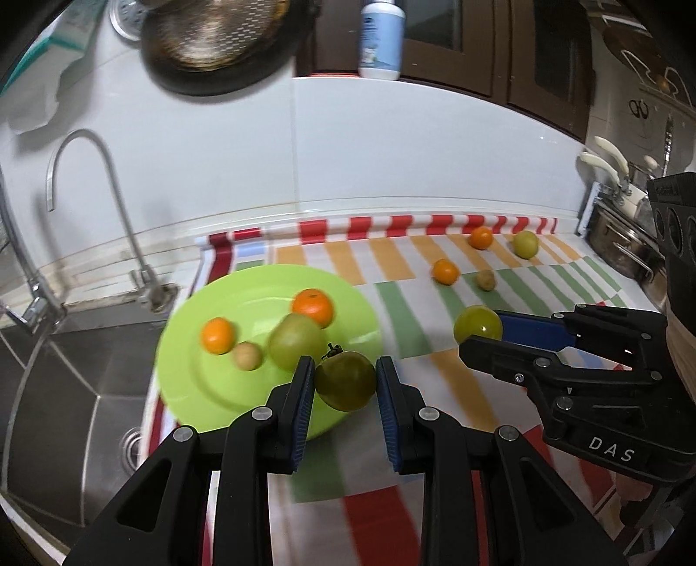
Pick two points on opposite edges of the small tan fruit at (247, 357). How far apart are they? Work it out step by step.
True size: about 2.5 cm
Edges: (247, 341), (247, 371)
Size in pixels = 371 - 341 = 30 px
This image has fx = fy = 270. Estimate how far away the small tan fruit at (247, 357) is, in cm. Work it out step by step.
Depth = focal length * true size / size in pixels = 270 * 2.5 / 30 = 22.5 cm
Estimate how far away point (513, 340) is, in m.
0.14
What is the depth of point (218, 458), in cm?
6.4
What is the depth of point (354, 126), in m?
0.32
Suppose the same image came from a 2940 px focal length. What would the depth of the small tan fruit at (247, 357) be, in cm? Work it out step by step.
Depth = focal length * true size / size in pixels = 2940 * 2.5 / 30 = 245.0 cm
